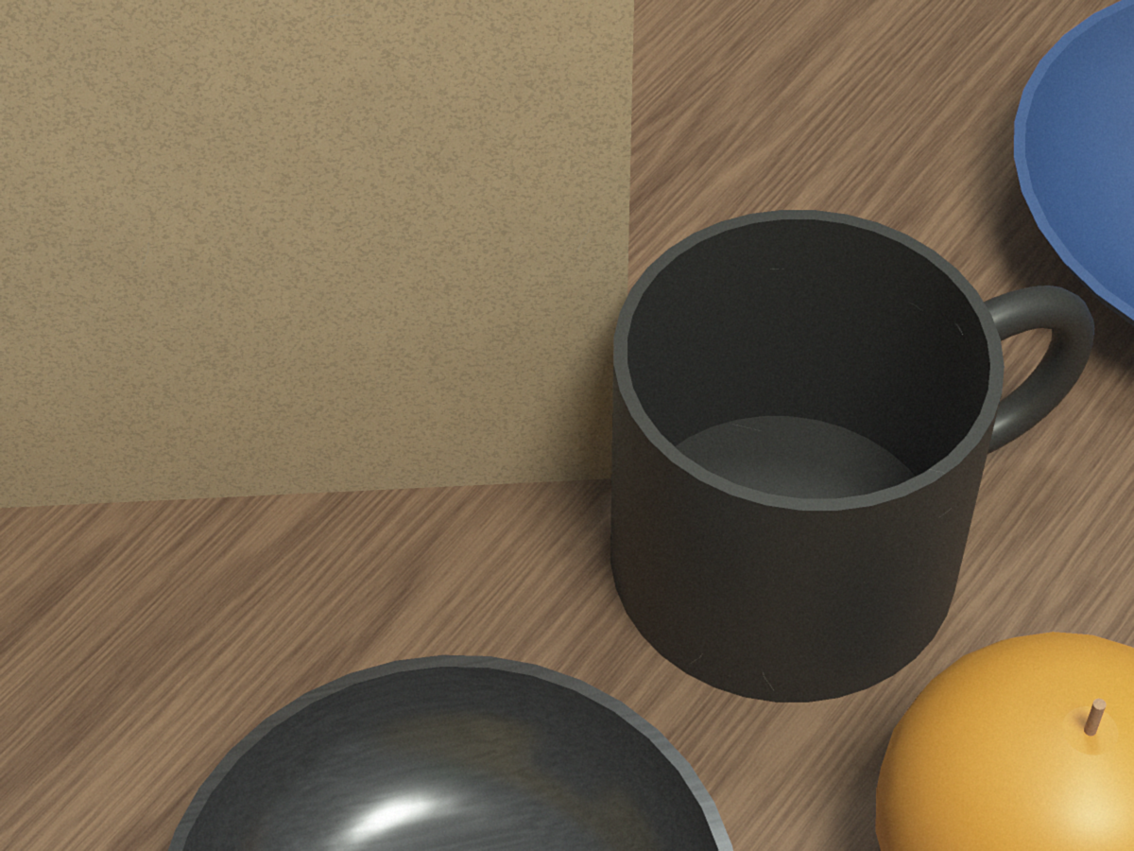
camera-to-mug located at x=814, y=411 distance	0.57 m
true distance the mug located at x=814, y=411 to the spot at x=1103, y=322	0.09 m
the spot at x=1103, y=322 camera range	0.60 m
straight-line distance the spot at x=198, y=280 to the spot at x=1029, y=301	0.19 m
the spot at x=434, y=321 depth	0.51 m
